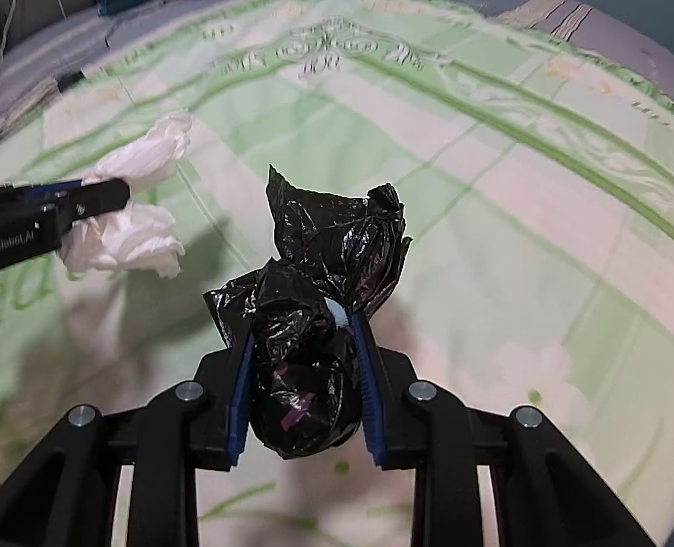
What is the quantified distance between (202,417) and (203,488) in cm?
12.1

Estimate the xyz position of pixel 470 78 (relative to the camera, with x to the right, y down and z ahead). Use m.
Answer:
(0.165, -0.226, 0.364)

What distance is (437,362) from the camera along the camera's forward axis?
7.74 inches

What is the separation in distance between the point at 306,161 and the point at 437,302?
6.57 inches

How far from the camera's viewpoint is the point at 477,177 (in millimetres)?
276

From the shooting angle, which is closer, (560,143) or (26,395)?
(26,395)

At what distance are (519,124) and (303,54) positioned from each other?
0.973 ft

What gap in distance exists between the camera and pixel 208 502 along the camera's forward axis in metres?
0.15

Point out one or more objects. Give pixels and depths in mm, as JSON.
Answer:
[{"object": "black plastic bag", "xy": [319, 319], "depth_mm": 115}, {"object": "green blanket", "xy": [483, 178], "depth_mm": 276}]

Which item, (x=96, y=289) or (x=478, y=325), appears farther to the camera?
(x=96, y=289)

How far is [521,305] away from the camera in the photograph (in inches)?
8.24

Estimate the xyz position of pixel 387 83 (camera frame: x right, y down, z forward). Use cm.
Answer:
(6.1, -21.3, 36.5)

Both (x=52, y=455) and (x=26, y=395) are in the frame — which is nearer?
(x=52, y=455)

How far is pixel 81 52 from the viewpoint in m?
0.69

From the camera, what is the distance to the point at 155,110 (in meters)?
0.38

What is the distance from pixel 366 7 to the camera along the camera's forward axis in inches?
20.85

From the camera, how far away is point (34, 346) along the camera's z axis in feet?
0.65

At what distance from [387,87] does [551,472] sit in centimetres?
39.1
